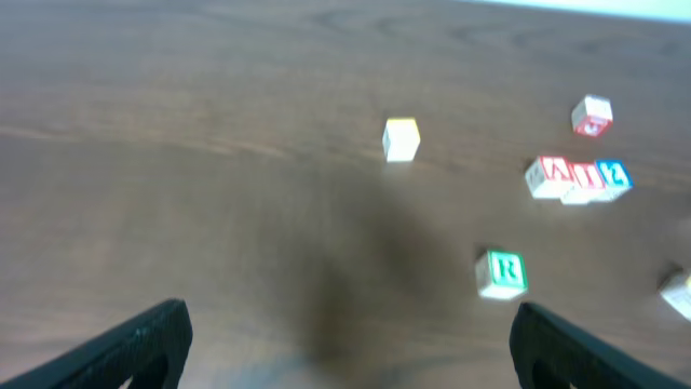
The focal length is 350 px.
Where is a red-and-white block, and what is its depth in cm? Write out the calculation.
Location: (588, 188)
Opposite edges: (584, 163), (584, 203)
Span in pixels = 203 - 163 = 40 px
True span ≈ 4.2 cm
Distance from the camera = focal length · true span / span in pixels = 350 · 4.2 / 40 = 36.8 cm
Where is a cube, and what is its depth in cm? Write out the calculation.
Location: (500, 268)
Opposite edges: (501, 252), (501, 298)
Span in pixels = 298 - 252 = 46 px
True span ≈ 4.0 cm
Distance from the camera = focal length · true span / span in pixels = 350 · 4.0 / 46 = 30.4 cm
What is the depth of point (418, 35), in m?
0.49
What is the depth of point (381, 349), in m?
0.27
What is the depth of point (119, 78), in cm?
40.0
